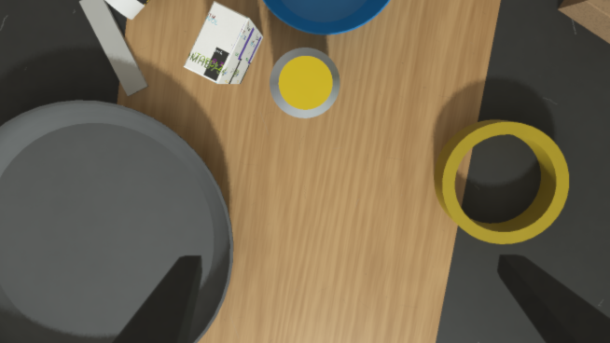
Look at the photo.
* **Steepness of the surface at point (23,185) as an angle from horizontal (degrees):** 0
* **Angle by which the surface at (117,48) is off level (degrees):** 0
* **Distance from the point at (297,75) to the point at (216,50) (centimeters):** 5.0
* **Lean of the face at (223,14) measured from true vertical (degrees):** 90
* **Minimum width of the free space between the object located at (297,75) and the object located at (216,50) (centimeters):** 2.3
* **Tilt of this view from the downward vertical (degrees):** 10
